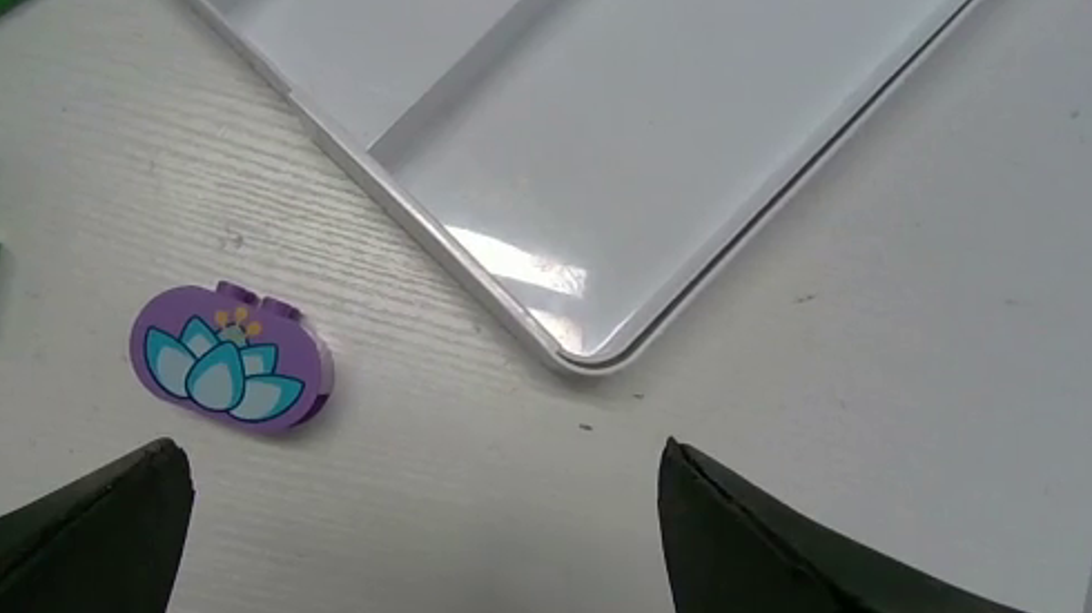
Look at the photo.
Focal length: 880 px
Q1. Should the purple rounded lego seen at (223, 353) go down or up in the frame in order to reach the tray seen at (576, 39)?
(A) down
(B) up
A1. B

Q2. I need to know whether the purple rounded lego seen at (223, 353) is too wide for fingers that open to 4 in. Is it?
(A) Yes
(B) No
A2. B

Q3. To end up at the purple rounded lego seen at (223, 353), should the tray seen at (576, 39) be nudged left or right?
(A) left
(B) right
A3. A

